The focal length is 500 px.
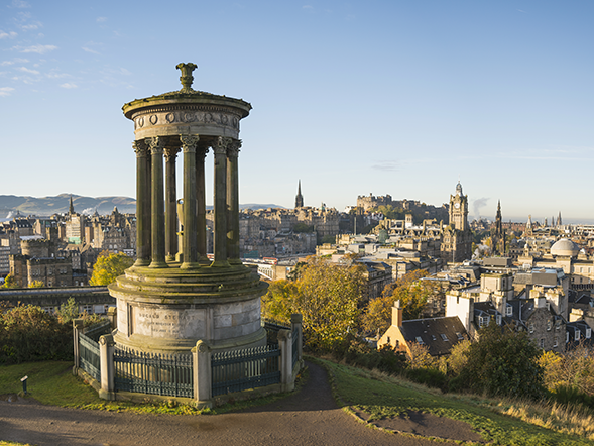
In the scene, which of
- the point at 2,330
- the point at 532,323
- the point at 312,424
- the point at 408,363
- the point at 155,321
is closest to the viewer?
the point at 312,424

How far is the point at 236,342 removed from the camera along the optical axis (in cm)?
1659

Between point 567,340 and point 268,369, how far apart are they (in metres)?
49.4

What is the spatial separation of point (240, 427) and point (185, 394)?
2.24m

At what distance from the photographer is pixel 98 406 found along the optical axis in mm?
14935

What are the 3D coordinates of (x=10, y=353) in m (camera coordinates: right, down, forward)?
(-10.80, 4.94, 19.69)

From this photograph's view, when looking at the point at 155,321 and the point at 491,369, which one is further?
the point at 491,369

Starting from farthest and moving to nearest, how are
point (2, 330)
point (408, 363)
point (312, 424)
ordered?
point (408, 363) → point (2, 330) → point (312, 424)

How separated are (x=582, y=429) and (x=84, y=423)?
1426 cm

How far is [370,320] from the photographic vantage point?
58180mm

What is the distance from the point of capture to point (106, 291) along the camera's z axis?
50689mm

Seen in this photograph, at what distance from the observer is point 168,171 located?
19.4 m

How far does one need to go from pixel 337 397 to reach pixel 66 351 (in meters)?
11.2

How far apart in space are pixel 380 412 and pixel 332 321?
22.0 metres

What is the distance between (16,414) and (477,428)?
12889mm

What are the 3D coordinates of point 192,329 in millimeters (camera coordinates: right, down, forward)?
(-3330, 3399, 16239)

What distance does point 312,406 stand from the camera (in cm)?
1517

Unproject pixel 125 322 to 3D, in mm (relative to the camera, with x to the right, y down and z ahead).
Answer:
(-5748, 3347, 17276)

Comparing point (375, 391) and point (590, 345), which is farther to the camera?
point (590, 345)

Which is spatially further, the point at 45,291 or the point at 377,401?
the point at 45,291

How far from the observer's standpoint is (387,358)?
2421 centimetres

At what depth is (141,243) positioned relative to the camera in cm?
1858

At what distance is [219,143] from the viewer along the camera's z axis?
1757 cm
